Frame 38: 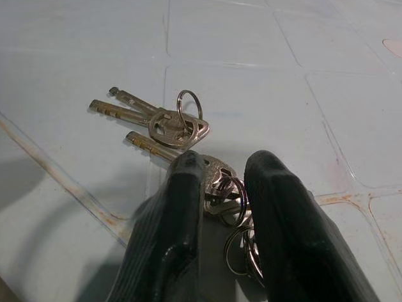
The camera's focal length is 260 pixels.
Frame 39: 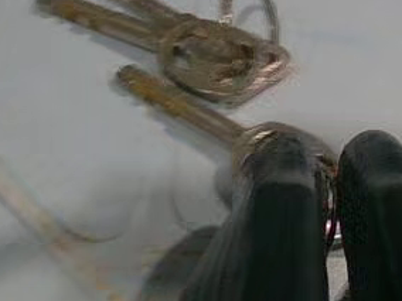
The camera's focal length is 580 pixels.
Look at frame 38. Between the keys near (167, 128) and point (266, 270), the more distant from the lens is the keys near (167, 128).
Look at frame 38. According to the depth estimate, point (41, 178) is 10.7 centimetres from the camera.
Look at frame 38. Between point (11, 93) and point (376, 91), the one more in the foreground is point (11, 93).
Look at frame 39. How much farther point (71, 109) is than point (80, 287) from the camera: 2.1 centimetres.
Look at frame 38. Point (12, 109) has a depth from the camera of 12.4 centimetres.
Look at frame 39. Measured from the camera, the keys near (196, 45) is 13.6 centimetres away.
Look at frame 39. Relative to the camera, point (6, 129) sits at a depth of 12.1 centimetres.
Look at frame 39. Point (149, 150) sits 12.2 centimetres from the camera.
